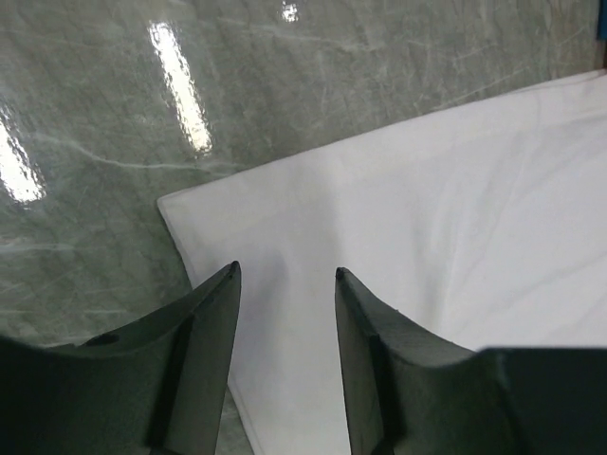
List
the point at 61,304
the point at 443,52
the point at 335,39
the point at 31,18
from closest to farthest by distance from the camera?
the point at 31,18 → the point at 61,304 → the point at 335,39 → the point at 443,52

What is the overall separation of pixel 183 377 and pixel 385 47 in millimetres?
189

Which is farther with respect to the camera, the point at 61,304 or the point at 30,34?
the point at 61,304

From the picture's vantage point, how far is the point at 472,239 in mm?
256

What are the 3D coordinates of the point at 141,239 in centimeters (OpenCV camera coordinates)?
(-7.2, 0.4, 16.6)

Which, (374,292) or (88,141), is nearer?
(88,141)

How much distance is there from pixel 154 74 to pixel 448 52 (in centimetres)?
16.5

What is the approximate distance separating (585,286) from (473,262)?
15.7 centimetres

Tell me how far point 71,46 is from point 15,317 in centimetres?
11.1

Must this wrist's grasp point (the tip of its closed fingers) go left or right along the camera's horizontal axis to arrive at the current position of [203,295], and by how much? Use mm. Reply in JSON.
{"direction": "left", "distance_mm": 23}

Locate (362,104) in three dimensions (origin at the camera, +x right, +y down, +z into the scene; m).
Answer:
(0.033, -0.067, 0.199)

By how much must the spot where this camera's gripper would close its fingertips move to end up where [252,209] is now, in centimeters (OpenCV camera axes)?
(-1.9, -2.8, 3.6)

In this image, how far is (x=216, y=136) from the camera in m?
0.171

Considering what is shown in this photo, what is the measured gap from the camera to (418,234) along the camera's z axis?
0.235 metres

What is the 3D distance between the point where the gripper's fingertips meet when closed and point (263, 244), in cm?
4.5

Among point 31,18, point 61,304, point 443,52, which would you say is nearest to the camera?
point 31,18

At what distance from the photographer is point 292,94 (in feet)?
0.597

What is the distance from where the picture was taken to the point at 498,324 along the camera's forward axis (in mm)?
289

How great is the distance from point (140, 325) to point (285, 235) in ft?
0.381

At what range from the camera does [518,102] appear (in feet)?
0.815

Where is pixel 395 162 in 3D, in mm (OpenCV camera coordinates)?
(54, -39, 215)

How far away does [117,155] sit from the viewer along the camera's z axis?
0.155m

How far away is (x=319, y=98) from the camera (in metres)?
0.188

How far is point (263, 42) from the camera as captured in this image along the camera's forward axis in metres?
0.171

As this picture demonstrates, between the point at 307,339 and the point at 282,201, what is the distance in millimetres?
83

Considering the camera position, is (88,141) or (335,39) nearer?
(88,141)

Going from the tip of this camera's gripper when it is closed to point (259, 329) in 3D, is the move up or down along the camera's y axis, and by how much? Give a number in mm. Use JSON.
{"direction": "down", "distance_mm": 36}
